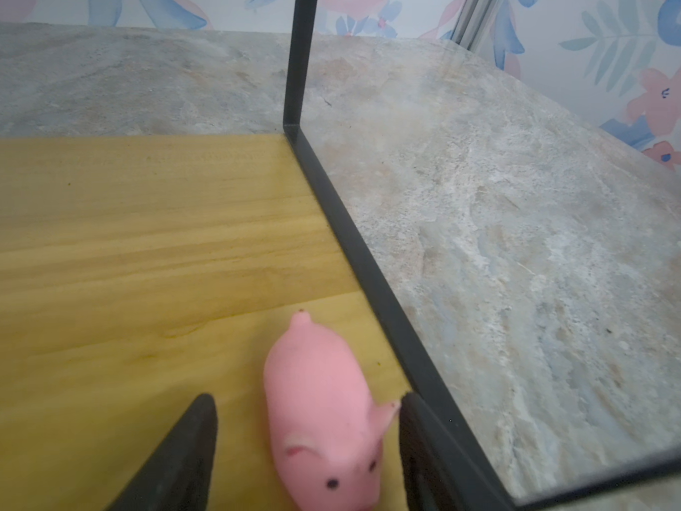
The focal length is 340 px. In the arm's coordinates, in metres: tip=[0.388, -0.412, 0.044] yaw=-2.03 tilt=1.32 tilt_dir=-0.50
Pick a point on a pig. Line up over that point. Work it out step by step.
Pig: pixel (323, 430)
Spot straight below the gripper: (305, 412)
Gap right in the picture ~ 0.004 m
Gap up in the picture ~ -0.007 m
Picture right, in the arm's axes = (cos(yaw), sin(yaw)) = (cos(-2.03), sin(-2.03)) = (-0.443, -0.896)
Picture up, in the arm's axes = (-sin(yaw), cos(yaw)) = (0.896, -0.443)
Move = gap right * picture right + gap up * picture up = 0.004 * (-0.443, -0.896) + (-0.007) * (0.896, -0.443) = (-0.008, 0.000) m
New position = tip + move = (0.388, -0.412) + (-0.008, 0.000) = (0.380, -0.412) m
Distance to move = sqrt((-0.008)**2 + 0.000**2) = 0.008 m
Lined up before moving (within 0.02 m)? 0.008 < 0.02, so yes
